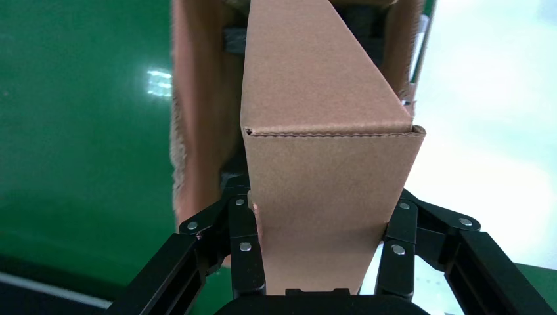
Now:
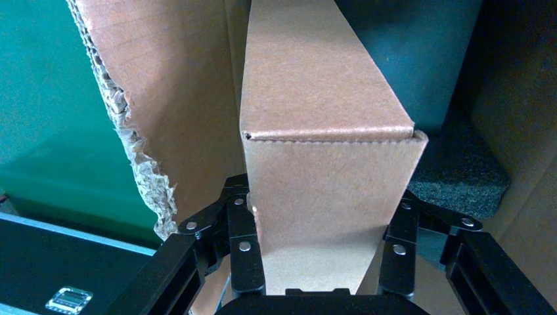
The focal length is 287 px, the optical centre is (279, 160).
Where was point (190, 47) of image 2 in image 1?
[199, 104]
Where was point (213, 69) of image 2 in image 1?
[205, 115]
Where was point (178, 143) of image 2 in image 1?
[188, 139]
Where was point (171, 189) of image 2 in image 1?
[183, 155]
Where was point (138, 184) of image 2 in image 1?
[171, 150]
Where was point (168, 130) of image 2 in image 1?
[186, 132]
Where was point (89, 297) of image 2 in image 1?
out of view
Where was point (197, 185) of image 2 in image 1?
[191, 163]
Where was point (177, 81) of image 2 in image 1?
[192, 115]
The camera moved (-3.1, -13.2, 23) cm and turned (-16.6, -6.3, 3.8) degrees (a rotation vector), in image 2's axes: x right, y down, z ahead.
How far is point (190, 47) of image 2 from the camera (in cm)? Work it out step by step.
Same point in image 1: (199, 104)
Lens distortion: small
Corrected for the turn = (199, 104) rotated by (16.6, 6.3, -3.8) degrees = (219, 18)
Disparity in x = 219 - 190 = 29 px
Pixels from centre = 219 - 279 = -60 px
Depth = (focal length * move right - pixels from centre * move ahead) / disparity = (287 * (-3.1) - (-60) * 23) / 29 = (-889.7 - (-1380)) / 29 = 490.3 / 29 = 16.9 cm
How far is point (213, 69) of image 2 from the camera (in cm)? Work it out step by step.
Same point in image 1: (205, 115)
Lens distortion: small
Corrected for the turn = (205, 115) rotated by (16.6, 6.3, -3.8) degrees = (227, 30)
Disparity in y = 30 - 69 = -39 px
Pixels from centre = 30 - 160 = -130 px
Depth = (focal length * move down - pixels from centre * move ahead) / disparity = (287 * (-13.2) - (-130) * 23) / (-39) = (-3788.4 - (-2990)) / (-39) = -798.4 / (-39) = 20.5 cm
